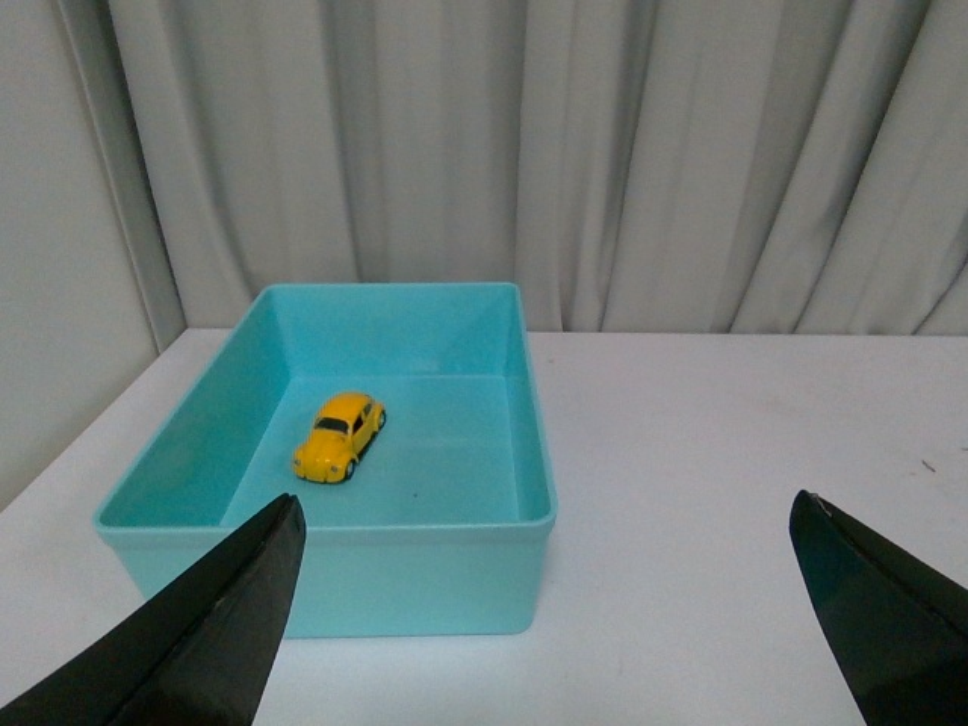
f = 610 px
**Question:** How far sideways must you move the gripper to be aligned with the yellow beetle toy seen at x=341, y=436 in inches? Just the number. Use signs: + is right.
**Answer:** -4.6

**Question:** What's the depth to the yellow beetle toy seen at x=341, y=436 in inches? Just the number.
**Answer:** 18.2

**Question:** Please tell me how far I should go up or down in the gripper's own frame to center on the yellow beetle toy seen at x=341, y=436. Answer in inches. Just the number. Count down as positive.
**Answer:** 8.0

